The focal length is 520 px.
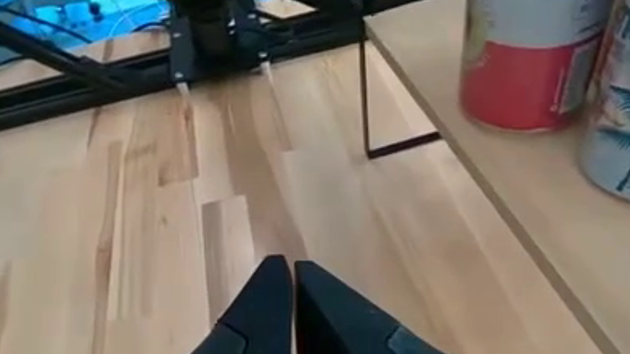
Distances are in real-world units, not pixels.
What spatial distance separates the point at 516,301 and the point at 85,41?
71.5 cm

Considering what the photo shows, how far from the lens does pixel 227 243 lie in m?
0.463

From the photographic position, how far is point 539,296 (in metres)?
0.395

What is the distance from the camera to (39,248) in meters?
0.483

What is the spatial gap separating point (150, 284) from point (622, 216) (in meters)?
0.346

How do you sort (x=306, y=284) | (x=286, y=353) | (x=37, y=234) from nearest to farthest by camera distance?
(x=286, y=353)
(x=306, y=284)
(x=37, y=234)

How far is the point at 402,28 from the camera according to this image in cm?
40.2

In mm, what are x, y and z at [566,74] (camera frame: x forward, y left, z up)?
(272, -122, 50)

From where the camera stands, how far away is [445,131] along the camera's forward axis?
316 mm

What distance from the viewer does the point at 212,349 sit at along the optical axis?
0.065m

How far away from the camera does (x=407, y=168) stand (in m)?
0.508

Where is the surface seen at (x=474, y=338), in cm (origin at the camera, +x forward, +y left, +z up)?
(37.6, -11.0, -11.3)

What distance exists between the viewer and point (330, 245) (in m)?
0.450

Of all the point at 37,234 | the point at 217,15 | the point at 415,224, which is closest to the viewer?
the point at 415,224

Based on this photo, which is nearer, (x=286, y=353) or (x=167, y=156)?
(x=286, y=353)

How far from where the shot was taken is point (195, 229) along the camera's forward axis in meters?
0.481

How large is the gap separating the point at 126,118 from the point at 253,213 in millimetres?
251

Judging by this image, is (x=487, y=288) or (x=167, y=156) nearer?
(x=487, y=288)

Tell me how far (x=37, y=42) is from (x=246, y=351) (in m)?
0.640

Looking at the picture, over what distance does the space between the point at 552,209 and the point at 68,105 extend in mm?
591

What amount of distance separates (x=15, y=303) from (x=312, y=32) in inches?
18.65

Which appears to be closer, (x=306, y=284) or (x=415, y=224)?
(x=306, y=284)

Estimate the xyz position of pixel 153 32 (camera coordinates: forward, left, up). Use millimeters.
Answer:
(783, 249, 222)
